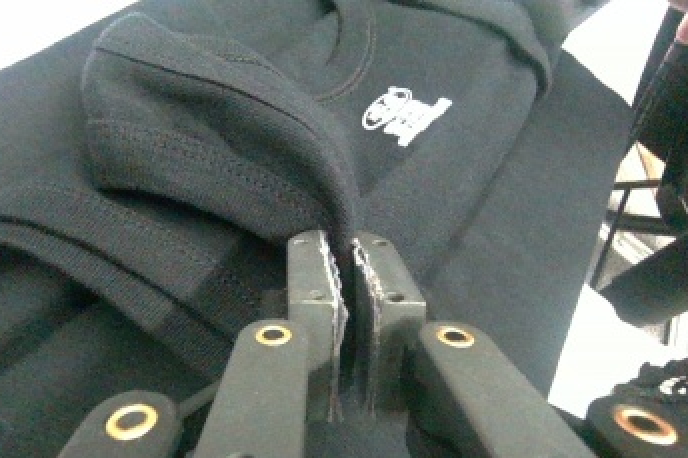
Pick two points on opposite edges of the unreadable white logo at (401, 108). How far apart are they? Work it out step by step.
Actual span ≈ 2.0 cm
Edge pixels: (387, 94), (422, 129)
Span in the image = √((422 - 387)² + (129 - 94)²) = 49 px
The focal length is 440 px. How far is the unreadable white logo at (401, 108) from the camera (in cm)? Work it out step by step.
Distance = focal length · actual span / span in the image = 440 · 2.0 / 49 = 18.0 cm
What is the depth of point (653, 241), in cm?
116.6
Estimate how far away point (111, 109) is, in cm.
11.2
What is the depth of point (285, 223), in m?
0.114
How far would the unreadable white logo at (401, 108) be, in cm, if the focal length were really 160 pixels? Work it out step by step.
Distance = focal length · actual span / span in the image = 160 · 2.0 / 49 = 6.5 cm
